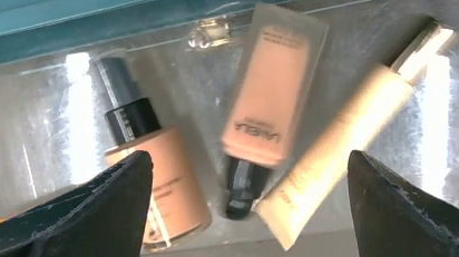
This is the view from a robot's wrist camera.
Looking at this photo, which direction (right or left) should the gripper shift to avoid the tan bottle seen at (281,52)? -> left
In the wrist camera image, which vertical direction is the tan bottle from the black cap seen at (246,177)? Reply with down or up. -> up
